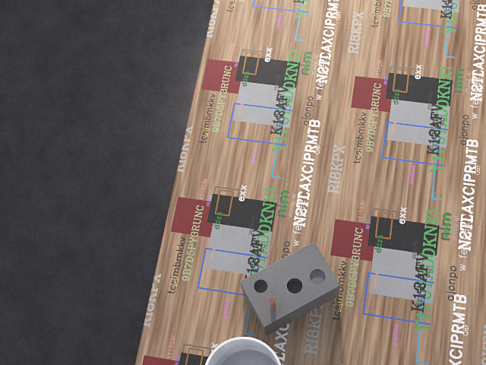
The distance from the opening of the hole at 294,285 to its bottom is 0.6 inches.
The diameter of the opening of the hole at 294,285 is 0.6 inches.
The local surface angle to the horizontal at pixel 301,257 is 0°.
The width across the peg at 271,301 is 0.2 inches.
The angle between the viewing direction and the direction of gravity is 21°.
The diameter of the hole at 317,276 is 0.6 inches.
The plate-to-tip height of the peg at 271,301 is 1.2 inches.
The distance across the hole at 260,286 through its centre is 0.5 inches.
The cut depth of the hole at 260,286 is 0.4 inches.
